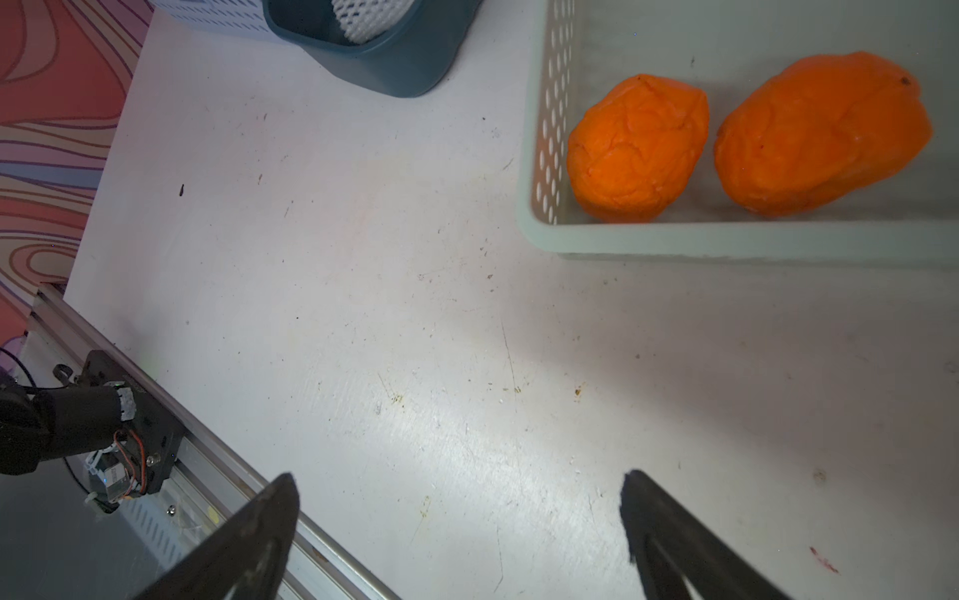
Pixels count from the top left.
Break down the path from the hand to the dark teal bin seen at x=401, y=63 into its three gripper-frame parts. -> 0.046 m to the left, 0.121 m up, 0.221 m forward.
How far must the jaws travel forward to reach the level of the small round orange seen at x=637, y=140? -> 0.112 m.
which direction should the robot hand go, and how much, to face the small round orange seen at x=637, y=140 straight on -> 0.081 m to the right, 0.080 m up.
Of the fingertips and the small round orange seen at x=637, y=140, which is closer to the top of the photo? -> The small round orange seen at x=637, y=140.
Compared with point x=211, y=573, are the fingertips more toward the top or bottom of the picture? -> Top.
